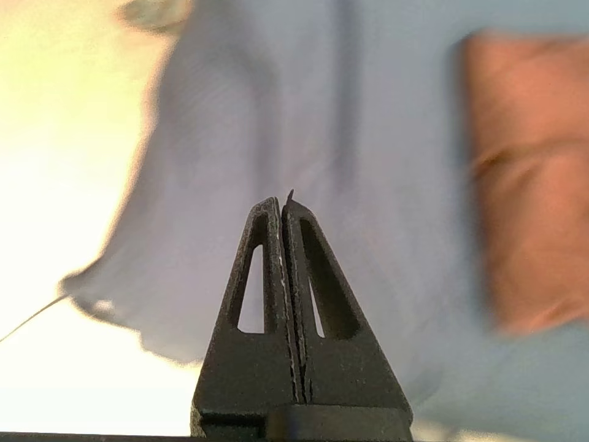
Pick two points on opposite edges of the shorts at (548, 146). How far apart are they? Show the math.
Actual size ≈ 28.2 cm
Endpoints: (548, 36), (548, 328)
Size in the image = 328 - 36 = 292 px
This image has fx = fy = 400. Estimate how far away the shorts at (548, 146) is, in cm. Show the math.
Depth = focal length · actual size / size in the image = 400 · 28.2 / 292 = 38.6 cm
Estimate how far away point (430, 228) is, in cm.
37.6
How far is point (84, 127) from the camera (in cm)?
96.2
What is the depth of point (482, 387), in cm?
38.0
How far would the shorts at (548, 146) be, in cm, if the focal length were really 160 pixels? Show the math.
Depth = focal length · actual size / size in the image = 160 · 28.2 / 292 = 15.5 cm
